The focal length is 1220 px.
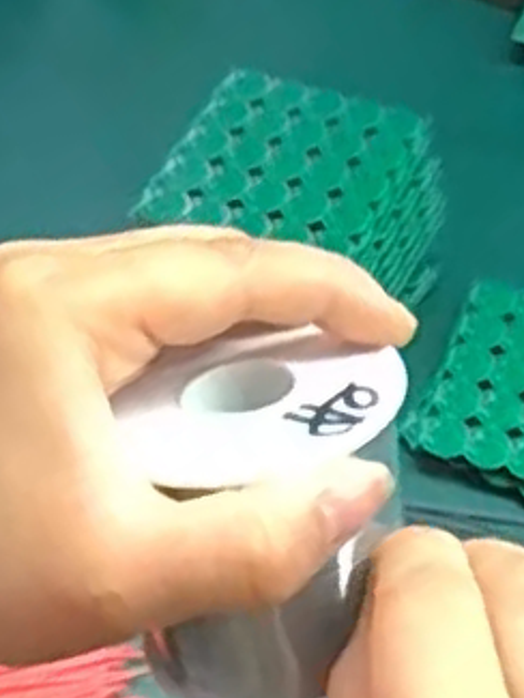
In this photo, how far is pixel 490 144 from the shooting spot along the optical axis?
67.4 cm

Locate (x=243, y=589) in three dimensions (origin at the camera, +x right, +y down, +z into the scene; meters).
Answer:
(-0.003, 0.043, 0.214)

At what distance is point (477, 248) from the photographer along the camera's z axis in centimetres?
60.4

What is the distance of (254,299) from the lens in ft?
0.798

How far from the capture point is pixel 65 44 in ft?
2.673

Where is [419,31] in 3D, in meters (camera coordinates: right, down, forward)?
(0.093, -0.185, 0.745)

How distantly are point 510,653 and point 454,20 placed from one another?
608mm

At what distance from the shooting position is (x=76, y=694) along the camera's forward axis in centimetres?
44.9

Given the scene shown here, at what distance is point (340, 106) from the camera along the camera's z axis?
566mm

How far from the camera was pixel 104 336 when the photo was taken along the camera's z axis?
9.14 inches

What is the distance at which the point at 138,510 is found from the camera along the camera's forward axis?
0.220m

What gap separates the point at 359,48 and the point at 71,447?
56.7 cm

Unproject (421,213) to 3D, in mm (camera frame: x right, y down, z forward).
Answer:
(73, -61, 566)

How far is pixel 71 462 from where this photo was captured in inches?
8.69
